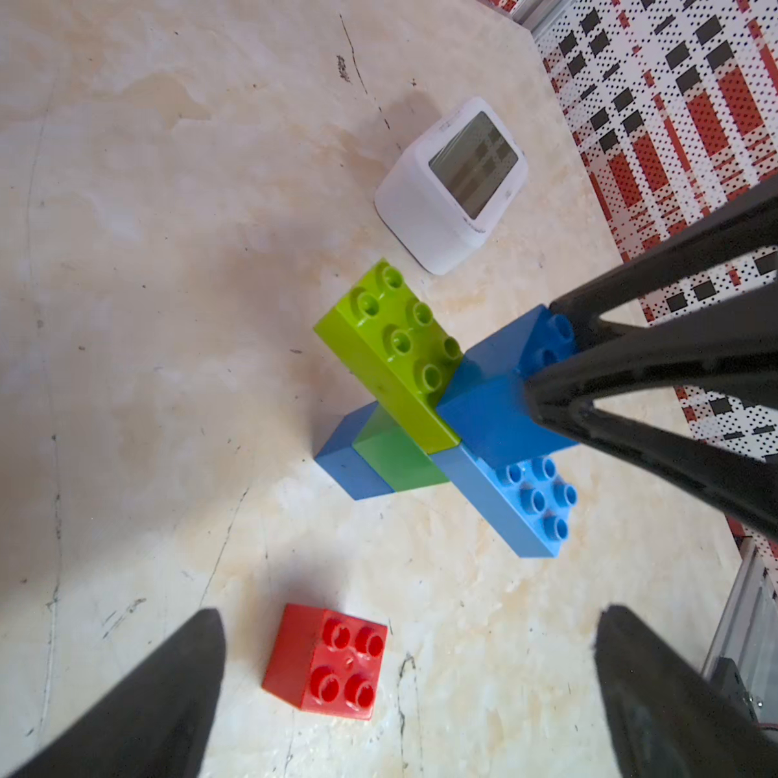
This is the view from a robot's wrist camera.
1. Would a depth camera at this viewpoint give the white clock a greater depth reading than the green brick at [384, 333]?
yes
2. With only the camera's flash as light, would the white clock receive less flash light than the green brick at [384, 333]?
yes
